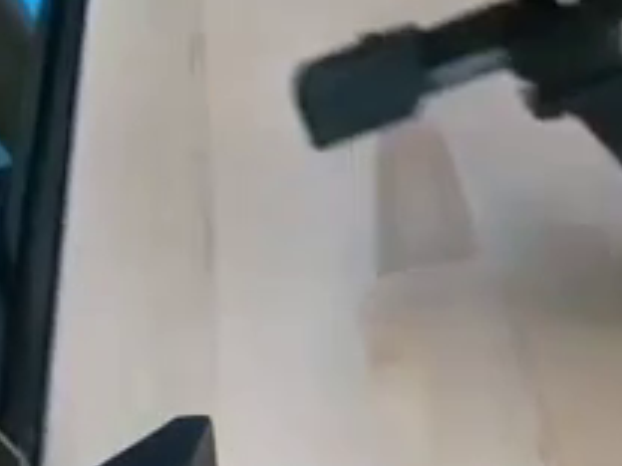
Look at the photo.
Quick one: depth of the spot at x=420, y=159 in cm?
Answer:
About 32.8 centimeters.
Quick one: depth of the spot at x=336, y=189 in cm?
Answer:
About 32.6 centimeters.
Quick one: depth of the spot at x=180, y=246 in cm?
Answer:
About 32.0 centimeters.
